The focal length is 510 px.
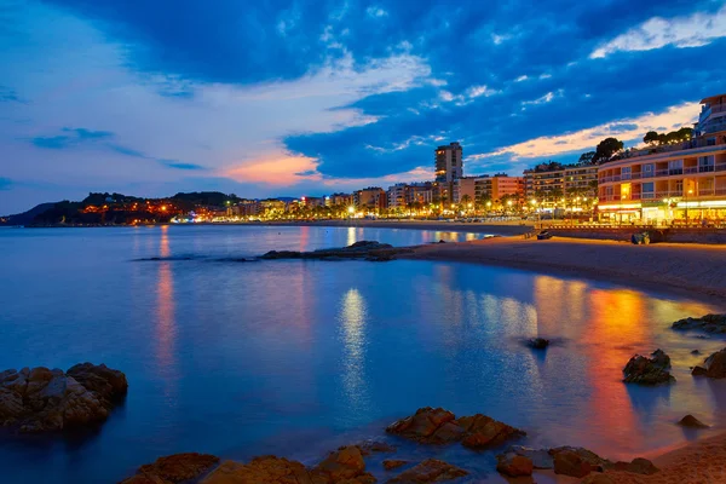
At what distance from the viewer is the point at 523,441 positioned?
8.40 metres

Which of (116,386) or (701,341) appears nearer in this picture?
(116,386)

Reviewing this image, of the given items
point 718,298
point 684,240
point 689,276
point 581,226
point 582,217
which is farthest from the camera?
point 582,217

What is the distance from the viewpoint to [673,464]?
6.94 metres

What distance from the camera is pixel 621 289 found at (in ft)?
81.6

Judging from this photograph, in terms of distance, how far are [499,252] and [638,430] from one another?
116ft

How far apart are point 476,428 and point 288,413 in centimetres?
406

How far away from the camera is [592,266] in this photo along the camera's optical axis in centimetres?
3161

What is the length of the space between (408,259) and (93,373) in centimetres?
3638

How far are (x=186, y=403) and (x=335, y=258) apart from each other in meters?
39.5

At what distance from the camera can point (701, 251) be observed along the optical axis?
31125 millimetres

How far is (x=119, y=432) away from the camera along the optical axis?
32.3ft

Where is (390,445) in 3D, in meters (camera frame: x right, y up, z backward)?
(0.45, -3.39, -8.39)

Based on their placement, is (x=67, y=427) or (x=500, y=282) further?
(x=500, y=282)

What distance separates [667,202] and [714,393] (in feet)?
145

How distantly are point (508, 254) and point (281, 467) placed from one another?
36.7m

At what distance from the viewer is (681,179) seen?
48.6 metres

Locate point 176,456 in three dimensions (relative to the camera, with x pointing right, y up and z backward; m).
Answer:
(-3.02, -3.47, -8.16)

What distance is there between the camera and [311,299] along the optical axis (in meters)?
26.6

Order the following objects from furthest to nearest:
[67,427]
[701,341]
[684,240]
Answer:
[684,240] → [701,341] → [67,427]

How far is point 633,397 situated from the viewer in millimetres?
10219

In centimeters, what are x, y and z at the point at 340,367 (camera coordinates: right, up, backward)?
(-62, -345, -1393)

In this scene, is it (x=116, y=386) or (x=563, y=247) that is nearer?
(x=116, y=386)
